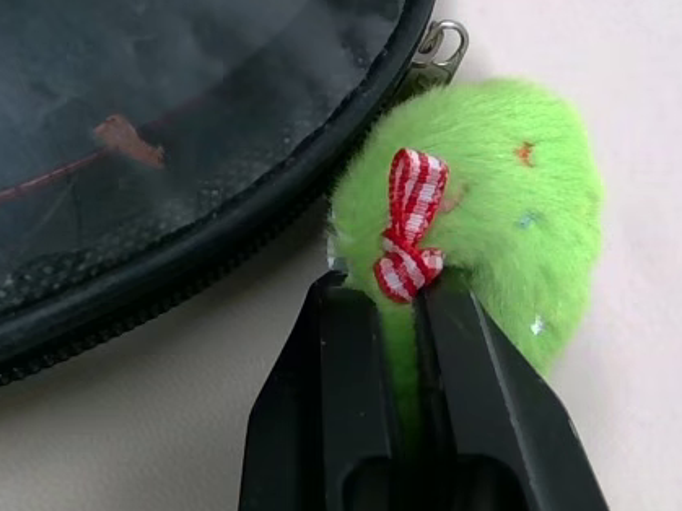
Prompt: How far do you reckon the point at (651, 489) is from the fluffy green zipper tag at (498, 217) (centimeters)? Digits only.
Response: 5.9

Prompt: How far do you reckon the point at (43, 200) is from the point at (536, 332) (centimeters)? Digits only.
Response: 6.9

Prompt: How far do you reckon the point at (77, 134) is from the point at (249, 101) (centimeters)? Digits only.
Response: 2.4

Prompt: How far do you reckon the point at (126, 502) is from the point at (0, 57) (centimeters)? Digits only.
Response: 6.5

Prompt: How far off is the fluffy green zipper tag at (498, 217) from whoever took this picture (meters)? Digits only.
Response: 0.089

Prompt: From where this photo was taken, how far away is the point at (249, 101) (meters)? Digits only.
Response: 0.090

